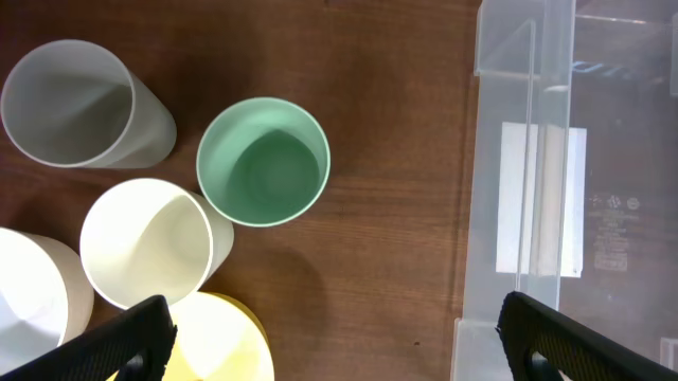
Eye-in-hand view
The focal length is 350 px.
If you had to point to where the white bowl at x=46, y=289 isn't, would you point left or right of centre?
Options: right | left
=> right
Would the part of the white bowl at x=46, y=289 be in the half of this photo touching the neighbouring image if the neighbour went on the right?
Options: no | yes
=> no
